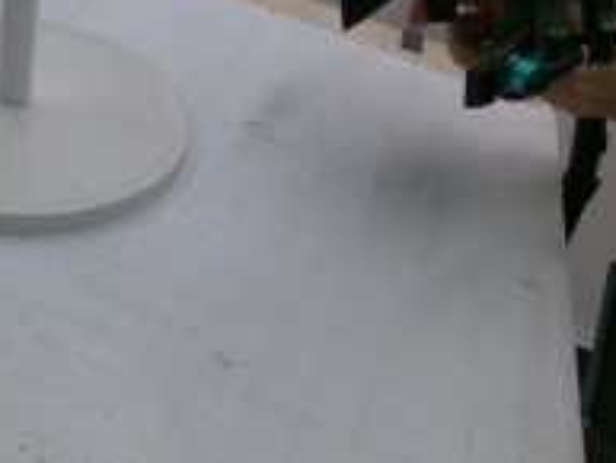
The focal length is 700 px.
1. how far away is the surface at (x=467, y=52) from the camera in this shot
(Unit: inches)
17.1 inches
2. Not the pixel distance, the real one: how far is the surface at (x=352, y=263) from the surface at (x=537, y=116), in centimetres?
30.1 centimetres
